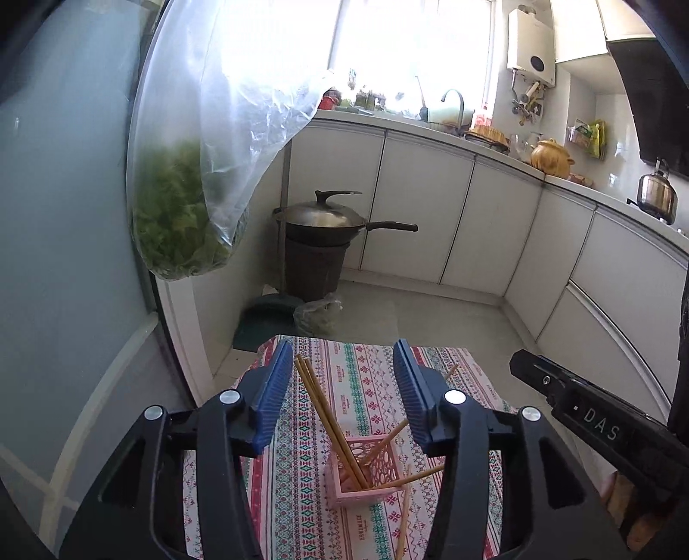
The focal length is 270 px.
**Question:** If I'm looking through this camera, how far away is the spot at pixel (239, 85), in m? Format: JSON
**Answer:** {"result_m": 0.133}

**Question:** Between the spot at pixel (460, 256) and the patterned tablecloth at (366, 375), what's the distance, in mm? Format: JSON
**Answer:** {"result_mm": 926}

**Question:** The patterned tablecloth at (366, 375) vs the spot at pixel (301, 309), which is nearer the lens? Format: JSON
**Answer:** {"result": "patterned tablecloth at (366, 375)"}

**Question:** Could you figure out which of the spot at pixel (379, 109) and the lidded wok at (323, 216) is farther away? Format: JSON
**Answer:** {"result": "spot at pixel (379, 109)"}

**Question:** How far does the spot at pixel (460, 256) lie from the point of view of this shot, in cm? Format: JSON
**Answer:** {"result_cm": 119.1}

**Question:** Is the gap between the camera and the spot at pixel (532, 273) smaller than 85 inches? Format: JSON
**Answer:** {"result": true}

